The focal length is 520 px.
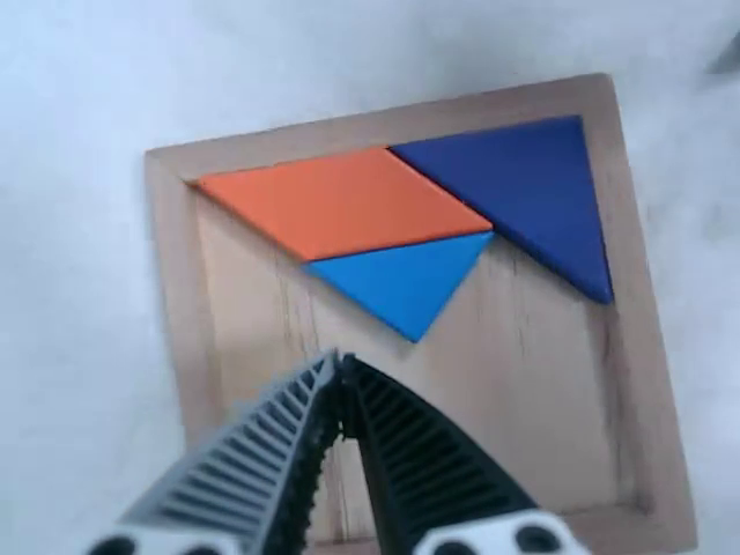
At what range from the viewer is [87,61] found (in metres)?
0.150

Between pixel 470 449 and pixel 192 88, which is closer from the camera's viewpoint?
pixel 470 449

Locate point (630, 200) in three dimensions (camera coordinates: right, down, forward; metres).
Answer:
(0.069, -0.020, 0.139)

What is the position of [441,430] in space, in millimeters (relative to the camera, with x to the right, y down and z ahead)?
(14, 29, 99)

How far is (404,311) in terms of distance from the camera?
141 mm

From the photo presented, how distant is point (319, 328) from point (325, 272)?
0.63 inches

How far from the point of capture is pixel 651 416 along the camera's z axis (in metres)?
0.138

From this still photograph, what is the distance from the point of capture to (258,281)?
0.475ft

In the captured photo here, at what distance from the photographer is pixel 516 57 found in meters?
0.146

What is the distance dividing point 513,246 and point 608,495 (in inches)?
2.80

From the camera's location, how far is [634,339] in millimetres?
138

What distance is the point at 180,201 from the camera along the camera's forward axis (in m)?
0.146

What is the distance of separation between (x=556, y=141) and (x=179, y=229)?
0.105 m

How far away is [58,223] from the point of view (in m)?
0.149

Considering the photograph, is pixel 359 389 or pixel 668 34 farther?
pixel 668 34

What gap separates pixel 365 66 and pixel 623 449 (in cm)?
12.5

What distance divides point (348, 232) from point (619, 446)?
0.301 ft

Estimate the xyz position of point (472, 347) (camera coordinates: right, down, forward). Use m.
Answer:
(0.028, 0.019, 0.143)

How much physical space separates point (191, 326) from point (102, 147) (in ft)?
0.186

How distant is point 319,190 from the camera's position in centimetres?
14.1

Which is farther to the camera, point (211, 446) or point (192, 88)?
point (192, 88)
